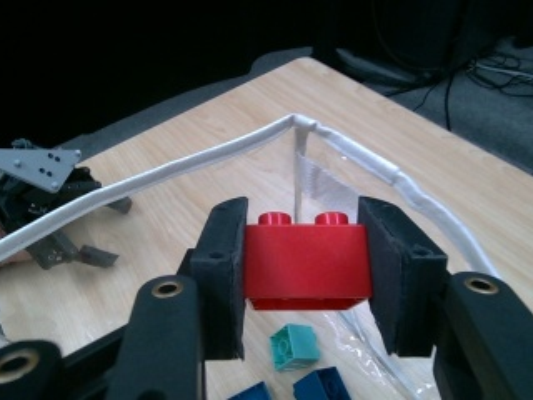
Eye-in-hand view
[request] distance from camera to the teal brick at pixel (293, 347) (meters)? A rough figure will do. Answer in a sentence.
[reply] From where the picture was taken, the teal brick at pixel (293, 347) is about 0.31 meters away.
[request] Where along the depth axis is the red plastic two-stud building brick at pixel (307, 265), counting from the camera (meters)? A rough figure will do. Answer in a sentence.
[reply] The red plastic two-stud building brick at pixel (307, 265) has a depth from the camera of 0.09 meters.
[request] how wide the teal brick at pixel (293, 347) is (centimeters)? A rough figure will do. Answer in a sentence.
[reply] The physical width of the teal brick at pixel (293, 347) comes out to 5 centimeters.
